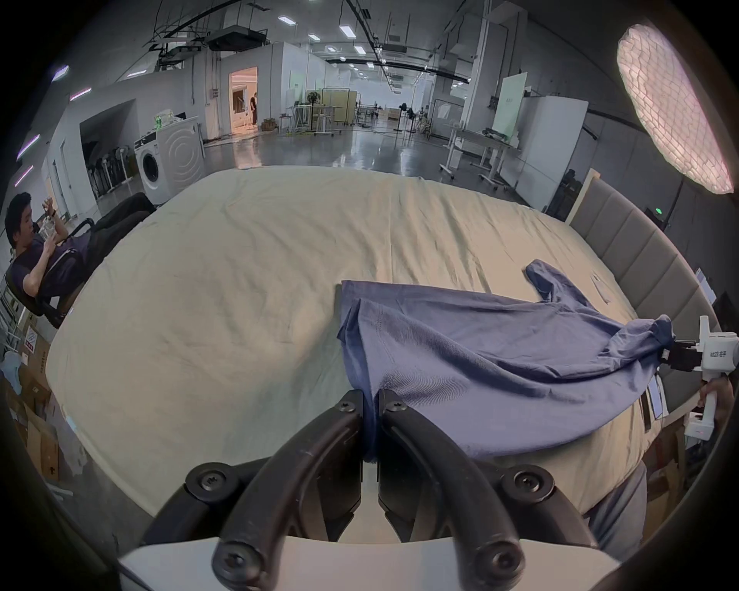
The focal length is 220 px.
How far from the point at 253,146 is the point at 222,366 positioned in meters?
5.08

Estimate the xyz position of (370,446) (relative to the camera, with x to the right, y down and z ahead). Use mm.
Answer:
(0, 68, 84)

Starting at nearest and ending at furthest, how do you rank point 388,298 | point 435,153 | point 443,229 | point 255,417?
point 255,417 < point 388,298 < point 443,229 < point 435,153

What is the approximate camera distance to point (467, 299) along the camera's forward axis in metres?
0.35

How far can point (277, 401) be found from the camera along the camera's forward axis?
23.6cm

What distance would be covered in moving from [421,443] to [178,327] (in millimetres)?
398

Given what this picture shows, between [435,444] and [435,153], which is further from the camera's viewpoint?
[435,153]

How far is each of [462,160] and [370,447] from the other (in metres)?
5.05

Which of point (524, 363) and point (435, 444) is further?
point (524, 363)

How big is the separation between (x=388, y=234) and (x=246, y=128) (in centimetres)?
750.6

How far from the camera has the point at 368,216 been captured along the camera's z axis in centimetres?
54.7

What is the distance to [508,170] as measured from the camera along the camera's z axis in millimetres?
2924

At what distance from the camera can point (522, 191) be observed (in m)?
2.56

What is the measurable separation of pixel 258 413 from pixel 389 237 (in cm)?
42.5

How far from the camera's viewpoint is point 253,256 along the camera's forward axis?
1.313ft

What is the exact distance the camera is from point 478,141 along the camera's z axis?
7.494ft

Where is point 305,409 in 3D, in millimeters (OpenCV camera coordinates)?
(-77, 136, 235)

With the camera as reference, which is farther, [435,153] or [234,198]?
[435,153]

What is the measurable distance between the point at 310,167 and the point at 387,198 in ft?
1.44

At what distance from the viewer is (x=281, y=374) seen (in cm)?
25.9

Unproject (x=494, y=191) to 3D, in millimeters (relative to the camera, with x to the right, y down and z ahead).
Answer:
(1808, -1539, 2633)

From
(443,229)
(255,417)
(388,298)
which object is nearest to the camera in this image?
(255,417)

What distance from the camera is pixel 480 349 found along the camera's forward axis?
0.941ft
